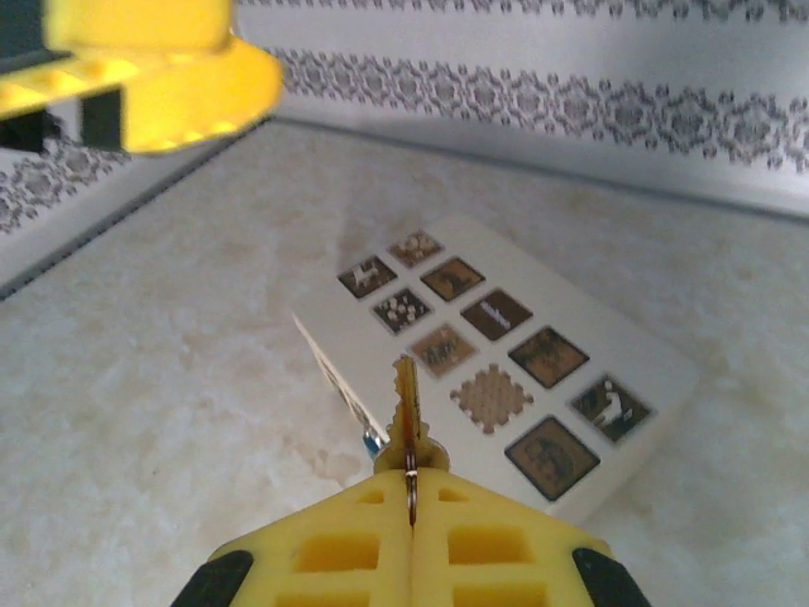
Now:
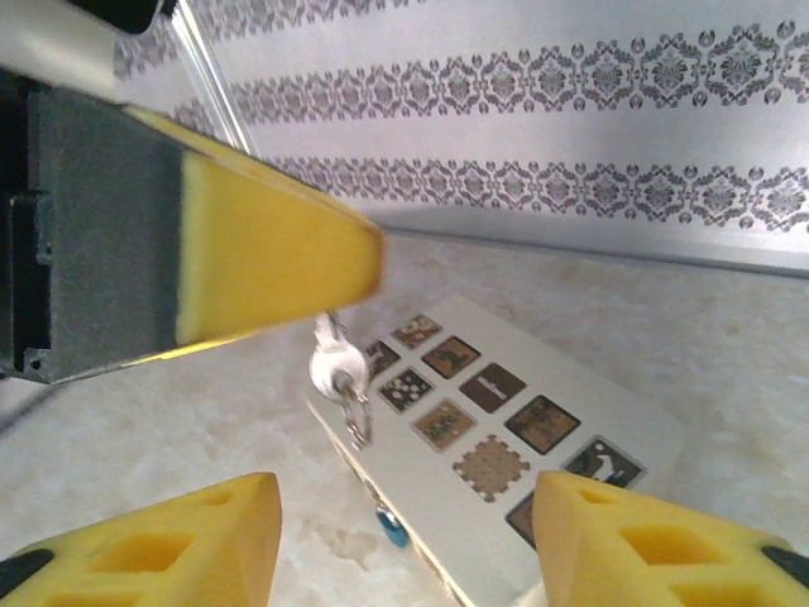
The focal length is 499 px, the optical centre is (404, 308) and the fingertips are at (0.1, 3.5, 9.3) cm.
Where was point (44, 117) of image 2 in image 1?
out of view
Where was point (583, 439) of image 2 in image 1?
[591, 376]
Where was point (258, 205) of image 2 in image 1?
out of view
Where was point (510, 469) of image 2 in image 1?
[511, 402]
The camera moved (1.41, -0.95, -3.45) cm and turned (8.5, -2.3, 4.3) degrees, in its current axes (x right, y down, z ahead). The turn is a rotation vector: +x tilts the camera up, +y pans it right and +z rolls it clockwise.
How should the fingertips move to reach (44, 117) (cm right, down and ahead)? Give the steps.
Same point in image 1: out of view, so can't triangulate
Depth ~ 9.5 cm
Right of the camera = (x - centre x) * depth / focal length = (44 - 404) * 9.5 / 499 = -6.9 cm
Down from the camera = (y - centre y) * depth / focal length = (117 - 308) * 9.5 / 499 = -3.6 cm
Offset = (right, down, depth) - fingertips = (-6.9, -3.6, 9.5) - (0.1, 3.5, 9.3) = (-7.0, -7.1, 0.2) cm
If I closed now, would that point be between the fingertips? no
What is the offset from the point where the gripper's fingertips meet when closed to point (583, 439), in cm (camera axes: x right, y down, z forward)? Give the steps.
Same point in image 1: (591, 376)
Lens distortion: small
Without the rotation = (591, 376) rotated by (-8.5, 2.3, -4.3) degrees = (628, 439)
Parallax in x = 628 - 583 = 45 px
Pixels from centre = 628 - 404 = 224 px
Depth = (focal length * move right - pixels from centre * move ahead) / parallax = (499 * 1.41 - 224 * (-3.45)) / 45 = (703.59 - (-772.8)) / 45 = 1476.39 / 45 = 32.8 cm
Right of the camera = (x - centre x) * depth / focal length = (583 - 404) * 32.8 / 499 = 11.8 cm
Down from the camera = (y - centre y) * depth / focal length = (439 - 308) * 32.8 / 499 = 8.6 cm
Offset = (right, down, depth) - fingertips = (11.8, 8.6, 32.8) - (0.1, 3.5, 9.3) = (11.7, 5.1, 23.5) cm
If I closed now, would that point be between the fingertips? no
